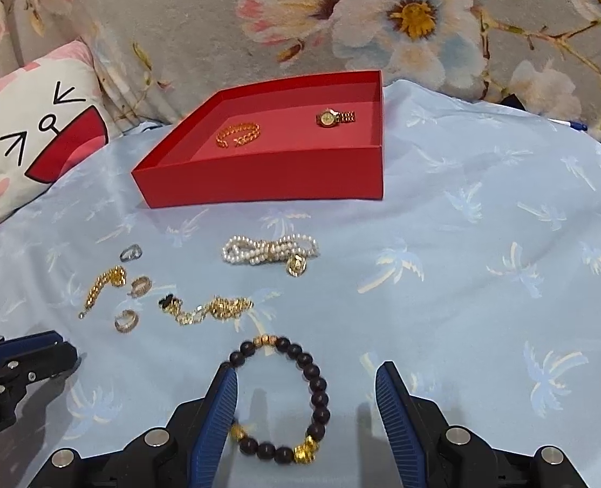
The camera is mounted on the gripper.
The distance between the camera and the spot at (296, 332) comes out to 0.177 metres.
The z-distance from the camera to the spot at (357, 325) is 0.175 metres.
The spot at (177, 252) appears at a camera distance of 0.258 metres.
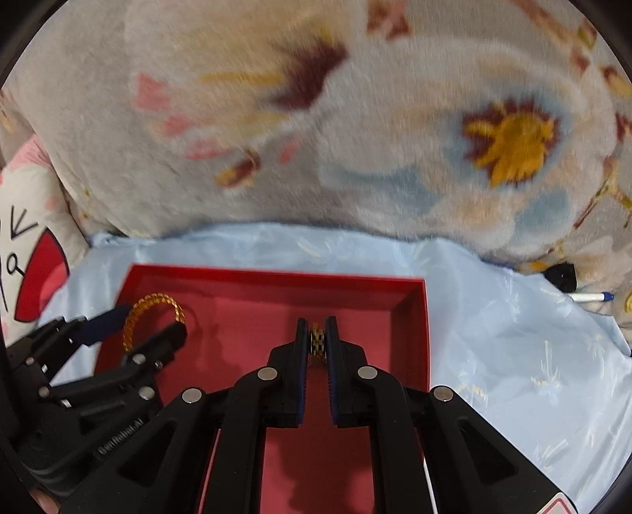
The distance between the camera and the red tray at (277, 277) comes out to 0.160 metres.
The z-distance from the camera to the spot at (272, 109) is 0.125 metres.
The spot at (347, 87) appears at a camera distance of 0.103 metres.
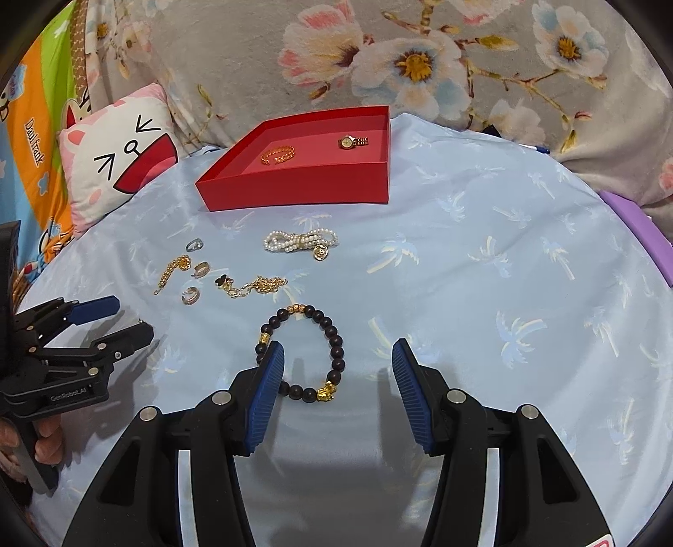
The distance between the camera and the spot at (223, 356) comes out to 0.158 metres.
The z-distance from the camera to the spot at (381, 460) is 0.106 metres.
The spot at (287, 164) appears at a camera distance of 0.373 metres.
